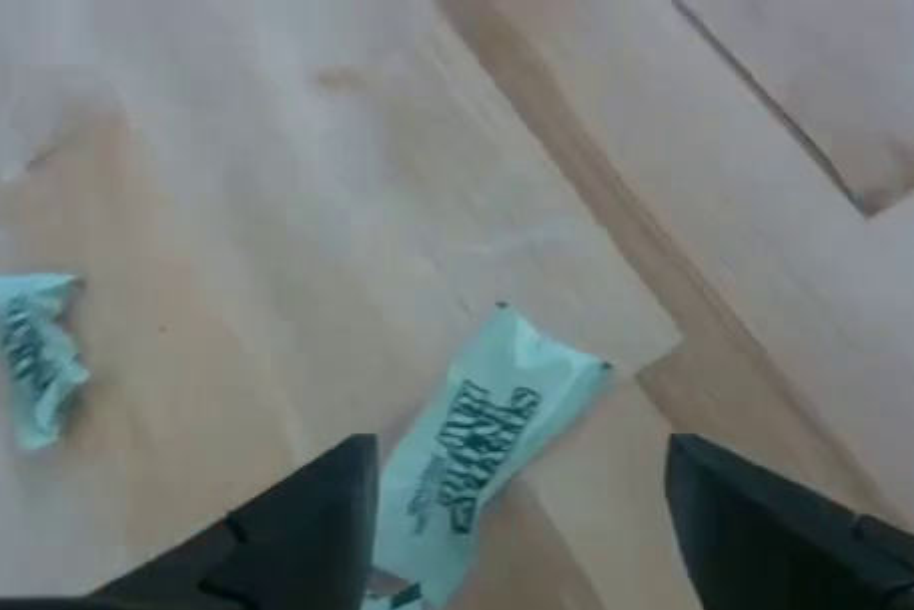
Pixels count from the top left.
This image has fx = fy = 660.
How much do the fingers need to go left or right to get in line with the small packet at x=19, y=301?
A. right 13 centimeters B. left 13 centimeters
B

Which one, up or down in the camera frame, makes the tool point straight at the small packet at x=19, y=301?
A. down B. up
B

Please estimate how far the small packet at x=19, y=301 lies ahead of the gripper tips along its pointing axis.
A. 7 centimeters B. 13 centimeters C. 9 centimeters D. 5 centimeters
A

